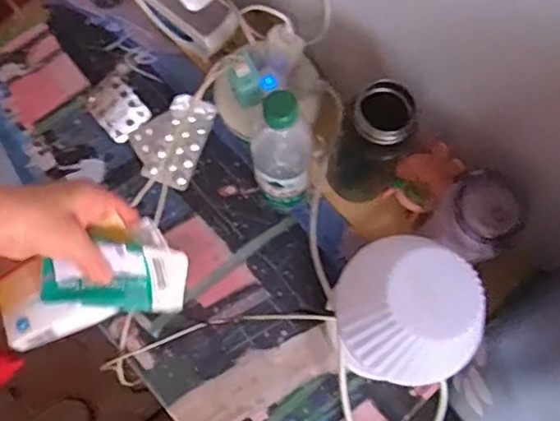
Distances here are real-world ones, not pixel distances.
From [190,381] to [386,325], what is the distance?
0.282 metres

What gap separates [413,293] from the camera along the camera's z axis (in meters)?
0.479

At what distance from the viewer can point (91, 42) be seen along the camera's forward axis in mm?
809

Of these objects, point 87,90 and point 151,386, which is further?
point 87,90

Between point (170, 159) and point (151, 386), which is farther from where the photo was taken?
point (170, 159)

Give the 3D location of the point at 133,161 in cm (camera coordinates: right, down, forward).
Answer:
(-18.6, -6.2, 75.7)

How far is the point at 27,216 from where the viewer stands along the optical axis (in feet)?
1.493

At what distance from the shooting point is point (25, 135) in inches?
29.64

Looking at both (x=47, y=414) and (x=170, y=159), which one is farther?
(x=47, y=414)

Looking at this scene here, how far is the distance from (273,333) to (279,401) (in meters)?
0.076

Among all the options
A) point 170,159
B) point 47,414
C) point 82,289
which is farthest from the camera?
point 47,414

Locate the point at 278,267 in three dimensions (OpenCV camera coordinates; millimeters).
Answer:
(-1, 68, 712)

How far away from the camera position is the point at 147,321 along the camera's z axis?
2.253 feet

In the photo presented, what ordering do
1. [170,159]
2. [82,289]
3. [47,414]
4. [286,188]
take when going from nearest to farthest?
[82,289]
[286,188]
[170,159]
[47,414]

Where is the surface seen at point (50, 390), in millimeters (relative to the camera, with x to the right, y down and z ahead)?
(-454, 356, 1179)

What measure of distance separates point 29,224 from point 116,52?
0.401 meters

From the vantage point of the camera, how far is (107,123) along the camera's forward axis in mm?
752

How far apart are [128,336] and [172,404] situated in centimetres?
9.0

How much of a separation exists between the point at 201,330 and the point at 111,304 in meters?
0.182

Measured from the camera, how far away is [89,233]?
0.509m

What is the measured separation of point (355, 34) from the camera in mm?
668

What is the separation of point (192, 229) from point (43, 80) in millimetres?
286

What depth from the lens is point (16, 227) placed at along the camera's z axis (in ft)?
1.478
